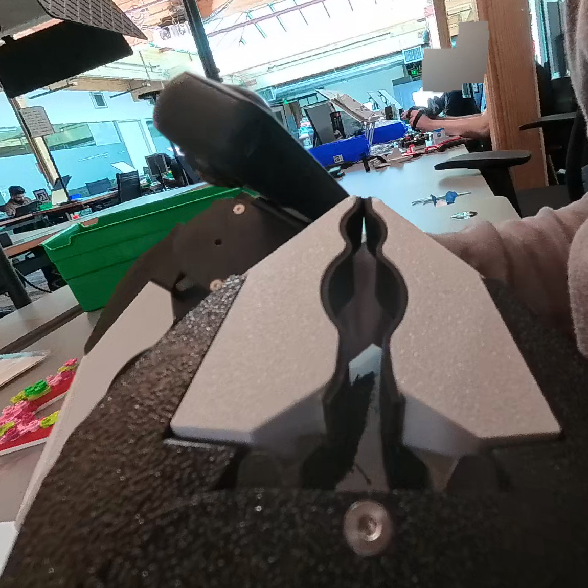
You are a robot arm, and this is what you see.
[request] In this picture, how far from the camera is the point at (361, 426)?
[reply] 23.2 cm
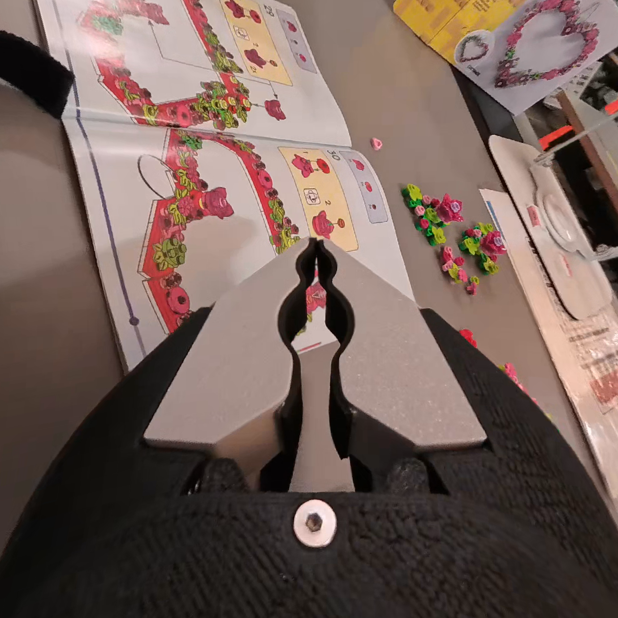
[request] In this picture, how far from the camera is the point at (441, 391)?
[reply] 7.5 cm
